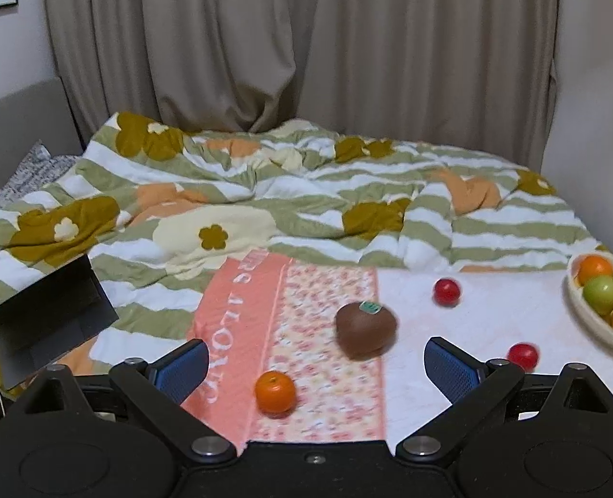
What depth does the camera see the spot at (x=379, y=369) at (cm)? 32.3 centimetres
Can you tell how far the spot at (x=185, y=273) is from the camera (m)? 0.731 metres
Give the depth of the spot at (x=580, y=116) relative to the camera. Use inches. 38.6 inches
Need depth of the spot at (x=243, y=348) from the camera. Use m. 0.342 metres
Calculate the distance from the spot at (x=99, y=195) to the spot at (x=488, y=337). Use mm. 958 millimetres
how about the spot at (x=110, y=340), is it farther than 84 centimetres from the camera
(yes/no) no
